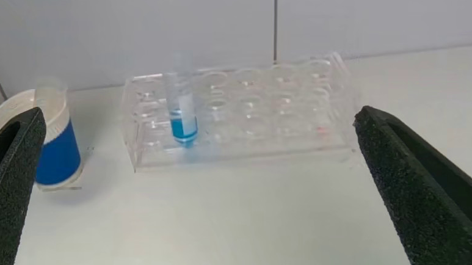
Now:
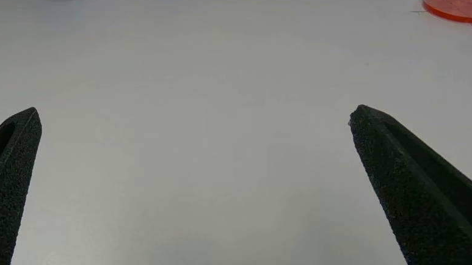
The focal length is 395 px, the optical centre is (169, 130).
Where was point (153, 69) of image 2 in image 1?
out of view
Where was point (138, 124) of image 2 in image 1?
out of view
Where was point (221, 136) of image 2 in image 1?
out of view
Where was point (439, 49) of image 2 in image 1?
out of view
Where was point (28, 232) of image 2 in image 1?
out of view
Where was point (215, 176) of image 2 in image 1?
out of view
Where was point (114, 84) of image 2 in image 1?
out of view
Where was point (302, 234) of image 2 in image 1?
out of view
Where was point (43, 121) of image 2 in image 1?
out of view
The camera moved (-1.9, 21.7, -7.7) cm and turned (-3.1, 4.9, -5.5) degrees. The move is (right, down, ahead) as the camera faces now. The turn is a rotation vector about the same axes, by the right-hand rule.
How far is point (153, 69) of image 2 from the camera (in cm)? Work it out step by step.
Same point in image 1: out of view, so can't triangulate
Depth by eye ~ 37.3 cm
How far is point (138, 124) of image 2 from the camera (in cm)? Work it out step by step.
Same point in image 1: out of view, so can't triangulate
Depth by eye ~ 31.5 cm
